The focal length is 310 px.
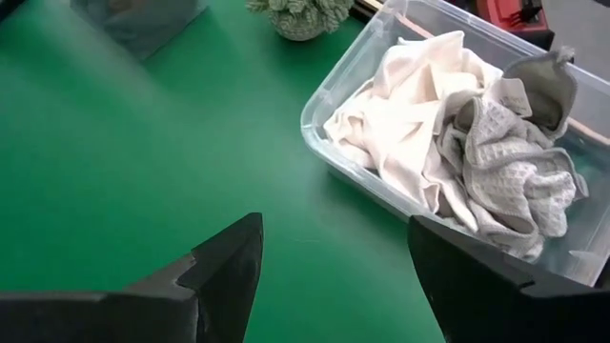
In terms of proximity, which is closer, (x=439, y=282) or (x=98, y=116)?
(x=439, y=282)

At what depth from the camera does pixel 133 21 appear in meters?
0.421

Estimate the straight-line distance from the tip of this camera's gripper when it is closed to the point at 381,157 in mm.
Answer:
173

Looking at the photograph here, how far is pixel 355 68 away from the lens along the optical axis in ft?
0.957

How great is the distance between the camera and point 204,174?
0.415 m

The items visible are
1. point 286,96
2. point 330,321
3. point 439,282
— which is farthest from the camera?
point 286,96

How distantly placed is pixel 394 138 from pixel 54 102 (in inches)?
19.66

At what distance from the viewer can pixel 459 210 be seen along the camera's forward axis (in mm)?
267

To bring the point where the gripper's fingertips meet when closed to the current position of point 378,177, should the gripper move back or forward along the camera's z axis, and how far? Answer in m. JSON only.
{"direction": "forward", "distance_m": 0.169}

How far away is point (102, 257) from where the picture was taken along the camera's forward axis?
0.395 meters

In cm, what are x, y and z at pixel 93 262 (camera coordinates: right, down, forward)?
(-27.7, 11.6, 39.5)

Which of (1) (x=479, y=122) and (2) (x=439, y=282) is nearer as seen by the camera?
(2) (x=439, y=282)

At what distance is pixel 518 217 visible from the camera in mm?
253

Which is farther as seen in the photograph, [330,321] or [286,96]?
[286,96]

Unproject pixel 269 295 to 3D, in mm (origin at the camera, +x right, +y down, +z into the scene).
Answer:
(-47, 149, 372)

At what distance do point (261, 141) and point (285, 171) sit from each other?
0.180 feet

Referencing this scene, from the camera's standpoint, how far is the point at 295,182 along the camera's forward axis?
1.330 feet

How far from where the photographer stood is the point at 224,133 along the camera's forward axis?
0.428m

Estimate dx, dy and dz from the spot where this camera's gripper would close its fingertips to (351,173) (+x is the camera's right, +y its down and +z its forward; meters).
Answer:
(0.025, -0.018, 0.149)

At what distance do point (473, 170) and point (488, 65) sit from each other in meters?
0.099

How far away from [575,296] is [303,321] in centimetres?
35.4

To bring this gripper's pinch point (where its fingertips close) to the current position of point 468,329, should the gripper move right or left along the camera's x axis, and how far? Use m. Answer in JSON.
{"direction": "right", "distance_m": 0.028}

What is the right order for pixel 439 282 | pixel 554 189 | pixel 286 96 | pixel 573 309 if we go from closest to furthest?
1. pixel 573 309
2. pixel 439 282
3. pixel 554 189
4. pixel 286 96

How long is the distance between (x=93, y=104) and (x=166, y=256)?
0.258 m

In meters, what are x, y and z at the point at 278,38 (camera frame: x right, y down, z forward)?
(-0.044, -0.201, 0.462)

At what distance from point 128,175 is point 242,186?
16.2 cm

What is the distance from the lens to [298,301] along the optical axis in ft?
1.208
